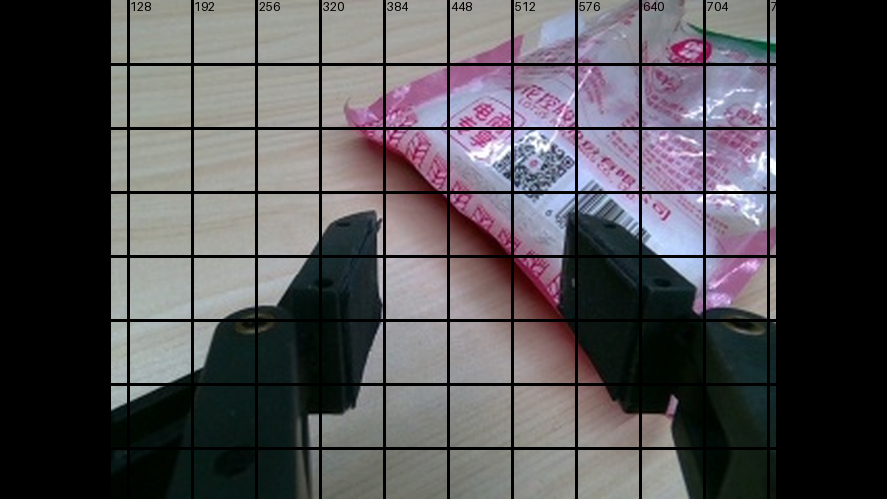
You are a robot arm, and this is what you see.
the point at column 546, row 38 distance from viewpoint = 222mm
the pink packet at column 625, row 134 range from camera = 190mm
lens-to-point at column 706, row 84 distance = 218mm
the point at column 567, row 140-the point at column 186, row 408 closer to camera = the point at column 186, row 408
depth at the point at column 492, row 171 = 164mm
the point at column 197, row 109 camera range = 195mm
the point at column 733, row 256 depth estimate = 170mm
